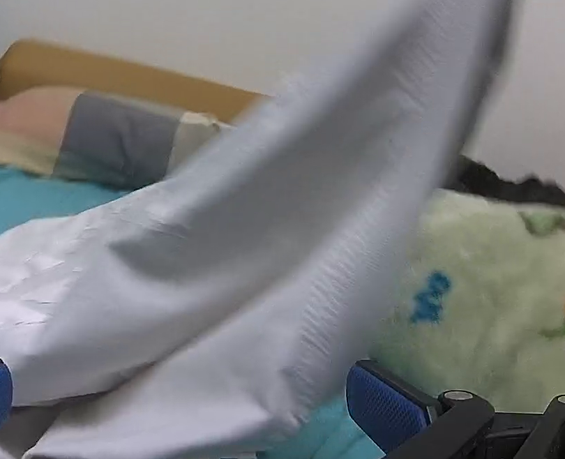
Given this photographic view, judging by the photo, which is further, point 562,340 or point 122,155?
point 122,155

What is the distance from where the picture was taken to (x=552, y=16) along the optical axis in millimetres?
1117

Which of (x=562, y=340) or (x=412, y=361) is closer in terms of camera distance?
(x=562, y=340)

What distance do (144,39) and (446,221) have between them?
2.696 ft

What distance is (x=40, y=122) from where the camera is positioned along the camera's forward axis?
0.68 m

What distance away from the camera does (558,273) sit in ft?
1.41

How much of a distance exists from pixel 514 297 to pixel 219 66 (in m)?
0.87

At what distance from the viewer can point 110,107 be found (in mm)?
745

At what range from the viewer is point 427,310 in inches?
18.77

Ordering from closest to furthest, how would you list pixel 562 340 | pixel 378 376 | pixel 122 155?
pixel 378 376 → pixel 562 340 → pixel 122 155

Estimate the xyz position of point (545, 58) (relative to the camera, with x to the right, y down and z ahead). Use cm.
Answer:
(68.3, -42.0, 114.0)

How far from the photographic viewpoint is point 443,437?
0.08 meters

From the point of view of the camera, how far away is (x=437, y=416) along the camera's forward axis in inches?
3.94

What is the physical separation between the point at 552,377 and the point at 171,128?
0.62m

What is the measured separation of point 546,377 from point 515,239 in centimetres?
14.0

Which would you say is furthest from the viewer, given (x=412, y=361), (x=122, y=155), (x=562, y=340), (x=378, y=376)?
(x=122, y=155)

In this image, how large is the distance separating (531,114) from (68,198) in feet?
3.56

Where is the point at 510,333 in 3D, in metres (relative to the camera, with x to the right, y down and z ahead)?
(0.206, 0.089, 0.425)

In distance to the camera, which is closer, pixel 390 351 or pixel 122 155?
pixel 390 351

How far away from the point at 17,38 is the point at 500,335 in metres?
1.10

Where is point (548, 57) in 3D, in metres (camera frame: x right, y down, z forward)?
(0.686, -0.421, 1.129)

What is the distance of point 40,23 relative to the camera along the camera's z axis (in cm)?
100.3

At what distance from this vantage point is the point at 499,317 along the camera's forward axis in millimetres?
437
